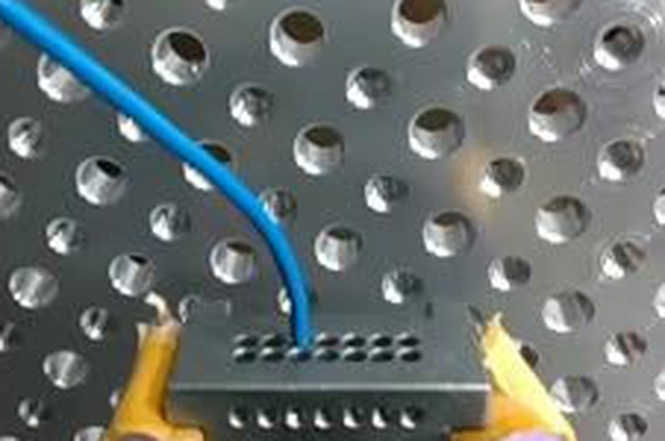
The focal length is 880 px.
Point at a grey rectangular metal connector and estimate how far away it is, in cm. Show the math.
Location: (375, 392)
Endpoints: (172, 379), (486, 379)
Size in the image = 486 − 172 = 314 px
Real size ≈ 4.0 cm
Depth = focal length × real size / size in the image = 880 × 4.0 / 314 = 11.2 cm
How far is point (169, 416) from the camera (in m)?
0.12
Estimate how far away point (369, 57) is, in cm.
14.5
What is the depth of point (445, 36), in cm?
14.3
